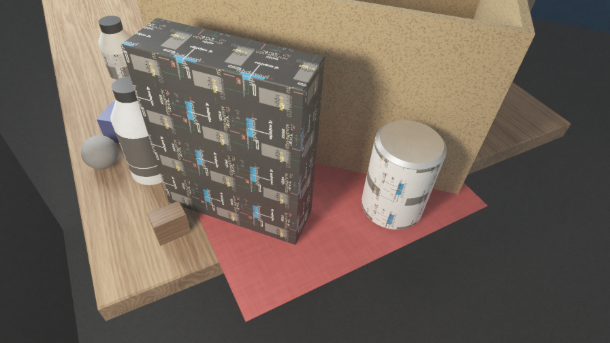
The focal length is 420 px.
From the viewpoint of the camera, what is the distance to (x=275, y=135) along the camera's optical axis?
356mm

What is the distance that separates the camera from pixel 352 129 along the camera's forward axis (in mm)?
500

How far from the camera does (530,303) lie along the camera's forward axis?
4.459ft

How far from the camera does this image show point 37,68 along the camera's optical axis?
2.140 metres

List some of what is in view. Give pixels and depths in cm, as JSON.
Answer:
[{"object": "can", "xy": [402, 173], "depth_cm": 41.5}, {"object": "ball", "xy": [99, 152], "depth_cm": 50.3}, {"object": "box", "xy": [230, 123], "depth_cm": 36.6}, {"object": "block", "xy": [169, 222], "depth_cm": 44.1}]

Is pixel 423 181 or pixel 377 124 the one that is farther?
pixel 377 124

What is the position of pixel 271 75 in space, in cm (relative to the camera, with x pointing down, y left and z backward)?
(-7.5, 2.6, -32.4)

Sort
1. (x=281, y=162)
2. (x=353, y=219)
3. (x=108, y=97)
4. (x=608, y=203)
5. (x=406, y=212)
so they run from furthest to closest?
1. (x=608, y=203)
2. (x=108, y=97)
3. (x=353, y=219)
4. (x=406, y=212)
5. (x=281, y=162)

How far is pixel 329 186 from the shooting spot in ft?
1.731

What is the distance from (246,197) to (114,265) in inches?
6.22

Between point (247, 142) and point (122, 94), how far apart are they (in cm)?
15.9

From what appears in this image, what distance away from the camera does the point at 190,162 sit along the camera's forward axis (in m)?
0.427

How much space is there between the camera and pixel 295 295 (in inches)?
16.69

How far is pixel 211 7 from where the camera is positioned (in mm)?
435

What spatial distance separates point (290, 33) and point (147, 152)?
0.694ft

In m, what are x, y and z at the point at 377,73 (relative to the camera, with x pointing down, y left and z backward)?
(-0.103, -0.076, -0.438)

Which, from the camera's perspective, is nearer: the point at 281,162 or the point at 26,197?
the point at 281,162

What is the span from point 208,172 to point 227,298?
0.995 m
